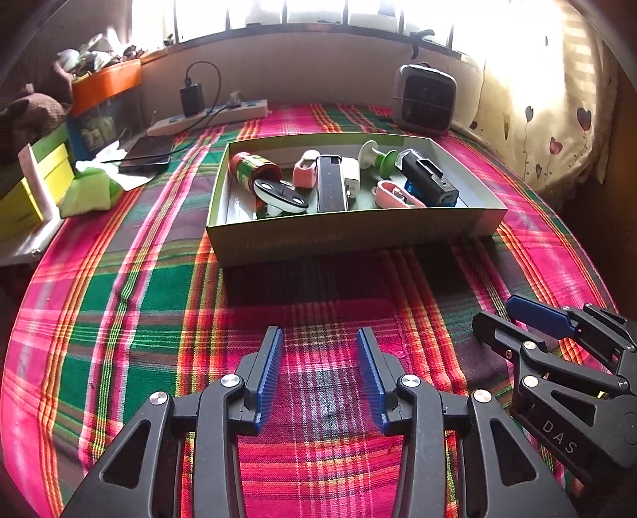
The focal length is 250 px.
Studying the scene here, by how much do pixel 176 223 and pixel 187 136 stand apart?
0.281m

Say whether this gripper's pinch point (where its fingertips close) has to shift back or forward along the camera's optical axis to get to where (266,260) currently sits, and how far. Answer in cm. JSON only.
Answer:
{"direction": "forward", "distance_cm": 2.7}

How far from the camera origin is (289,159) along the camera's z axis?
0.803 ft

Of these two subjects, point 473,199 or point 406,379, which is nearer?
point 406,379

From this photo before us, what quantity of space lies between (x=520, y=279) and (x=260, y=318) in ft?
0.690

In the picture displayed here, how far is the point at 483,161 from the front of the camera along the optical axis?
332 mm

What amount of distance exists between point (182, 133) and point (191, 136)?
4.5cm

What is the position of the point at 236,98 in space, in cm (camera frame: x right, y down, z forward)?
(-16.6, -35.4, 39.2)

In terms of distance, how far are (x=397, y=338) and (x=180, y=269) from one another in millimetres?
151

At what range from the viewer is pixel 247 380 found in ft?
0.259

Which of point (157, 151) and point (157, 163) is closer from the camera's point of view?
point (157, 163)

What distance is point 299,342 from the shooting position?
0.128m

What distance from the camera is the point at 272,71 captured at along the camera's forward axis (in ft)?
1.410

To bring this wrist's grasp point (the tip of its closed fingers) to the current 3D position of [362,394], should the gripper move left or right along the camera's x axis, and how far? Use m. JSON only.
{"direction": "right", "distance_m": 0.022}

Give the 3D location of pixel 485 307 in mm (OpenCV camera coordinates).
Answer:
(119, 26, 144)

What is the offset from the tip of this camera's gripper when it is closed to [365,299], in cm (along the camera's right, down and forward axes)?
(2.9, -1.7, 1.6)

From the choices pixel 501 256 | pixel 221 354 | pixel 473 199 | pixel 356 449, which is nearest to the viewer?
pixel 356 449

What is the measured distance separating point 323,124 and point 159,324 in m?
0.388

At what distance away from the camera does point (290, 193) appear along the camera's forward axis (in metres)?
0.182

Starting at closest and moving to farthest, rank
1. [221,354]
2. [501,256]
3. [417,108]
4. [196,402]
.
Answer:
[196,402] → [221,354] → [501,256] → [417,108]

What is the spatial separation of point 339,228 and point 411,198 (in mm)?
82

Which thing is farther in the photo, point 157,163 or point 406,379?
point 157,163

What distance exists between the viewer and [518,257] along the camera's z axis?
0.177 metres

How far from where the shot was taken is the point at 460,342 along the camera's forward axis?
0.127 meters

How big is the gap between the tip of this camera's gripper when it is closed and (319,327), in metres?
0.005

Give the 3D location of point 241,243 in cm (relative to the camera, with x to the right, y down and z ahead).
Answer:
(-4.5, -1.7, 14.1)

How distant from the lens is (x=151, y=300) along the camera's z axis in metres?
0.138
